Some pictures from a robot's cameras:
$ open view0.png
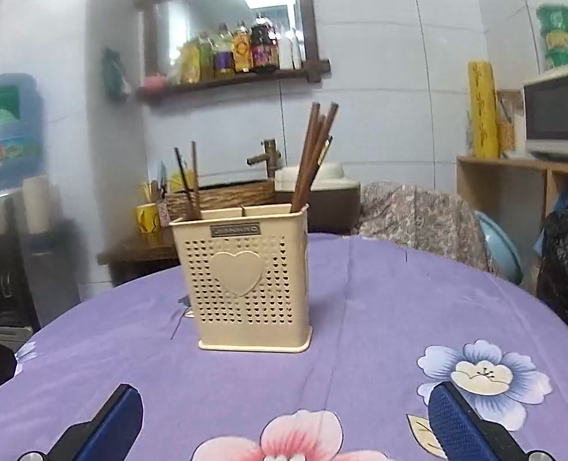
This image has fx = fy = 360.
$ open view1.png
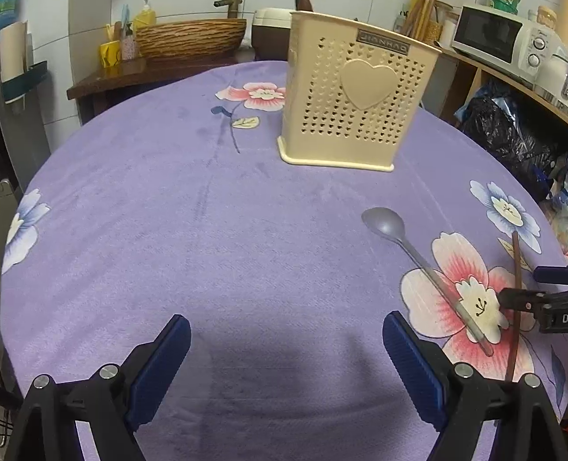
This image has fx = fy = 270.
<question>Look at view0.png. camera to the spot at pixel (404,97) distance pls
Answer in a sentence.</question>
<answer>The distance from the camera to the spot at pixel (404,97) comes out to 1.299 m.</answer>
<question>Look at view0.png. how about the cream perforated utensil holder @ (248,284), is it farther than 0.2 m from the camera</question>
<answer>yes</answer>
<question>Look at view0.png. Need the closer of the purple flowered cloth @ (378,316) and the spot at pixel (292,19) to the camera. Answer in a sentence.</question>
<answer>Out of the purple flowered cloth @ (378,316) and the spot at pixel (292,19), closest to the camera is the purple flowered cloth @ (378,316).</answer>
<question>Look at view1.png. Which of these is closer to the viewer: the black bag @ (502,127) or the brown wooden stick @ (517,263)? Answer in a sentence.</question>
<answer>Between the black bag @ (502,127) and the brown wooden stick @ (517,263), the lens is nearest to the brown wooden stick.</answer>
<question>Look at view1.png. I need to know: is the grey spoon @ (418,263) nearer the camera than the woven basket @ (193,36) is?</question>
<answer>yes</answer>
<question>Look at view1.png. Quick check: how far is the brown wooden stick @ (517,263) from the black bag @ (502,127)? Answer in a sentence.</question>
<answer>The segment joining the brown wooden stick @ (517,263) and the black bag @ (502,127) has a length of 0.615 m.</answer>
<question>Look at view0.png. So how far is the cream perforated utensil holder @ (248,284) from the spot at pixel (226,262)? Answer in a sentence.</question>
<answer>The Euclidean distance from the cream perforated utensil holder @ (248,284) to the spot at pixel (226,262) measures 0.033 m.</answer>
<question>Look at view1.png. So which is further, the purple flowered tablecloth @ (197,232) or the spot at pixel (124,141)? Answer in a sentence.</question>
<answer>When the purple flowered tablecloth @ (197,232) and the spot at pixel (124,141) are compared by camera distance, the farther is the spot at pixel (124,141).</answer>
